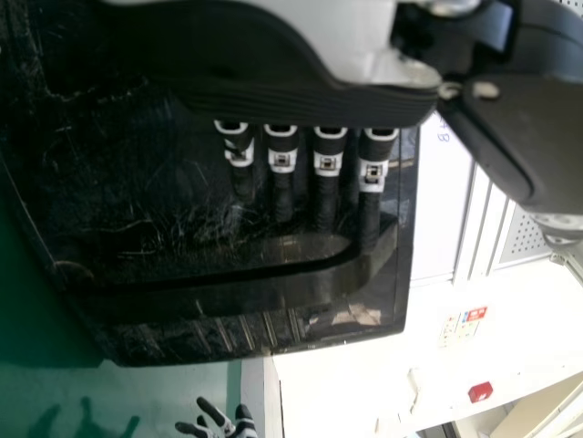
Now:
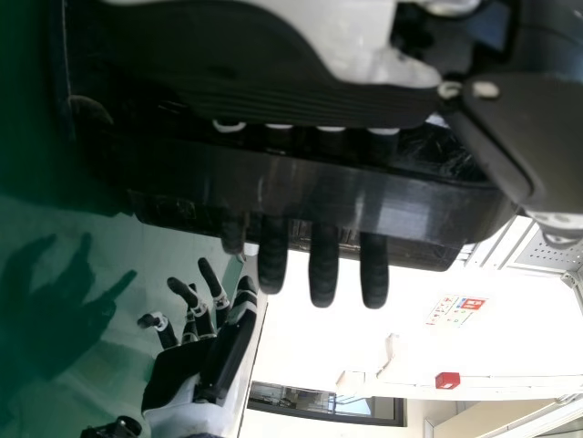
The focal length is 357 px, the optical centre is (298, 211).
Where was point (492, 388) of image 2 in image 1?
[526, 382]
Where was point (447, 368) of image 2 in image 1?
[475, 381]
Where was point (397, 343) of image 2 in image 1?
[419, 375]
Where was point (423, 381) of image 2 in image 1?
[458, 401]
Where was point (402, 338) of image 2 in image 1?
[422, 369]
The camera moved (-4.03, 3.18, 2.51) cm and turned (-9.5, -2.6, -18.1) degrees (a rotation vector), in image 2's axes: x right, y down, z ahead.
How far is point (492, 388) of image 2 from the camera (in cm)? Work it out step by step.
In image 1: (526, 382)
Lens distortion: too large to triangulate
Estimated depth ≈ 110.3 cm
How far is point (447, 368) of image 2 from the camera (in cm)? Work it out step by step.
In image 1: (475, 381)
Lens distortion: too large to triangulate
Estimated depth ≈ 113.3 cm
